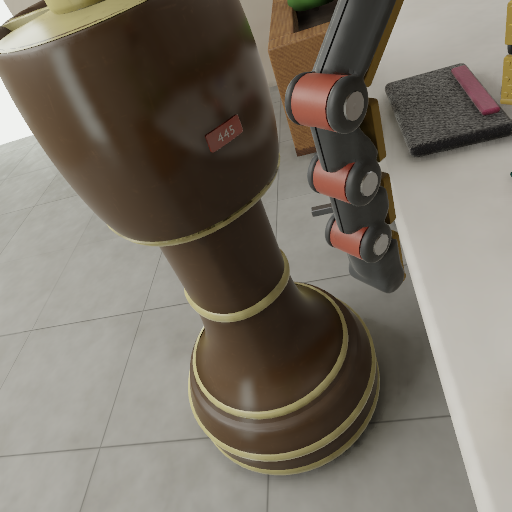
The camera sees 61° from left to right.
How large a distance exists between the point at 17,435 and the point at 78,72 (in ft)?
4.662

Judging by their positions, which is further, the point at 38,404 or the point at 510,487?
the point at 38,404

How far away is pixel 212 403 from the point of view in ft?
3.620

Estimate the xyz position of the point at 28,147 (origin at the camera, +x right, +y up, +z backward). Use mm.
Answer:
(-1965, 937, -3760)

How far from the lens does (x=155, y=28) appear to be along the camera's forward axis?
51.3 centimetres

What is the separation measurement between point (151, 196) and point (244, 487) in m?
0.863

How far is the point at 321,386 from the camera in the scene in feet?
3.372

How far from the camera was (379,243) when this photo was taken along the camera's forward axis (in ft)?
0.486

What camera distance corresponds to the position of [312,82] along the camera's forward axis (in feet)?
0.388

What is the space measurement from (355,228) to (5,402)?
1.853 meters

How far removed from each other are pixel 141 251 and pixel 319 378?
1281 millimetres

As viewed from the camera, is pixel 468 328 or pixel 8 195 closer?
pixel 468 328

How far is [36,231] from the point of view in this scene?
8.400 ft

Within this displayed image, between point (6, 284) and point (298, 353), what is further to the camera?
point (6, 284)

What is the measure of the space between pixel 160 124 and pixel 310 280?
3.646 ft

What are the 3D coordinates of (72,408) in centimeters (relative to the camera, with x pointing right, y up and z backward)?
(-63.4, -52.7, -150.4)

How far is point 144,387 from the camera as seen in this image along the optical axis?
4.833ft

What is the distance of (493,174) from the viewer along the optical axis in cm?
59.7

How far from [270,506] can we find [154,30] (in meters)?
1.065

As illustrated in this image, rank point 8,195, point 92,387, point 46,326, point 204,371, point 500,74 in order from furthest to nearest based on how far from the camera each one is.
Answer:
point 8,195
point 46,326
point 92,387
point 204,371
point 500,74

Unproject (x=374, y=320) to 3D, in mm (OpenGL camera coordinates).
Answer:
(376, -205, -1381)

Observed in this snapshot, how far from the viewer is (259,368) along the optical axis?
101.4cm

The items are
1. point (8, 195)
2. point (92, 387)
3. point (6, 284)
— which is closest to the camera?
point (92, 387)
